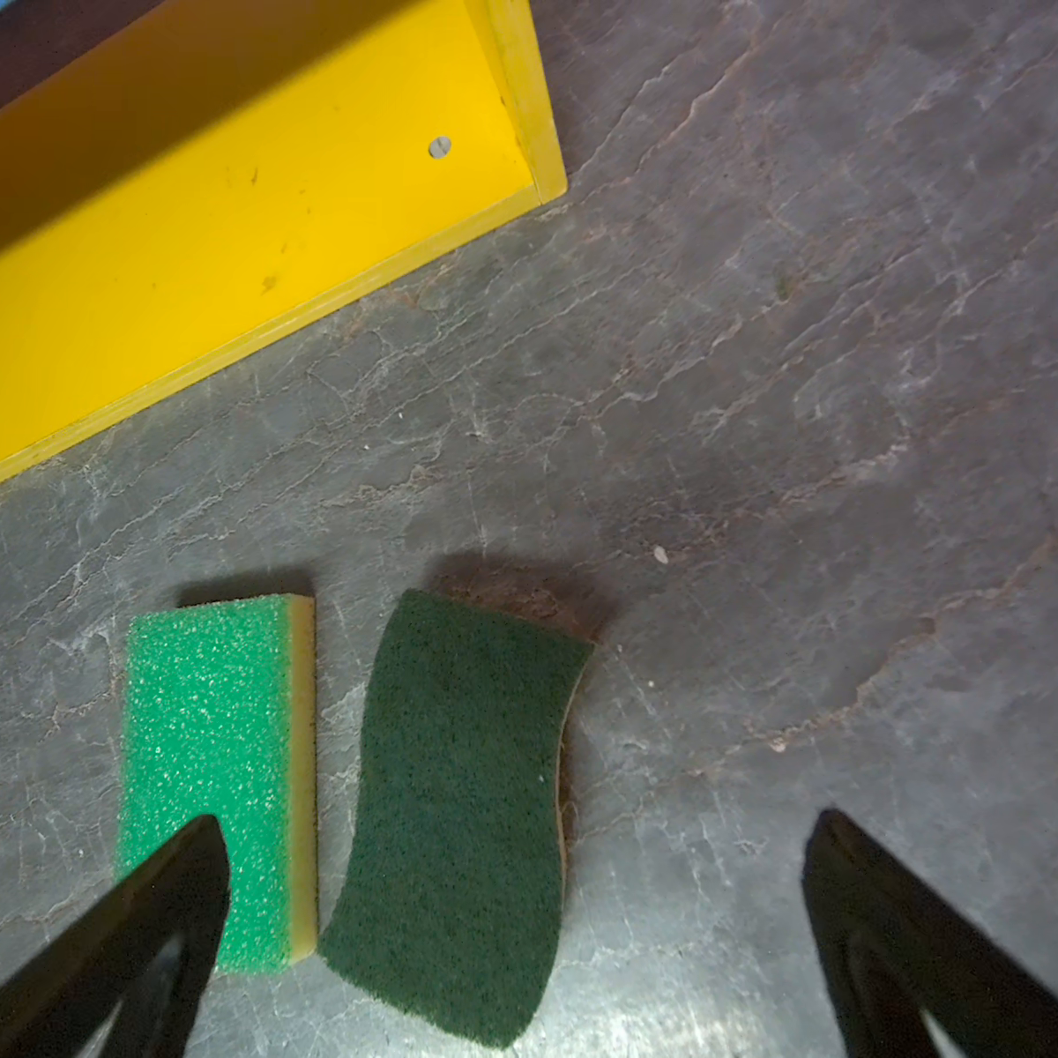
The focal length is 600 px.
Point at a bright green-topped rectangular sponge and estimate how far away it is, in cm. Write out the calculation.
Position in the image: (220, 755)
Opposite edges: (124, 784), (315, 784)
Apparent span = 315 - 124 = 191 px
Actual span ~ 7.0 cm
Depth = focal length * actual span / apparent span = 600 * 7.0 / 191 = 22.0 cm
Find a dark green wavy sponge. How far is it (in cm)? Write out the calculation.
Position in the image: (443, 927)
Opposite edges: (358, 801), (560, 839)
Apparent span = sqrt((560 - 358)**2 + (839 - 801)**2) = 206 px
Actual span ~ 6.3 cm
Depth = focal length * actual span / apparent span = 600 * 6.3 / 206 = 18.3 cm
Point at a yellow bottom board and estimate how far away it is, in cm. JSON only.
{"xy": [302, 200], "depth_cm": 25.9}
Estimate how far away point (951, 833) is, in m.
0.167
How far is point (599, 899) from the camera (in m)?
0.187
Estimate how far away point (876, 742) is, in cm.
17.6
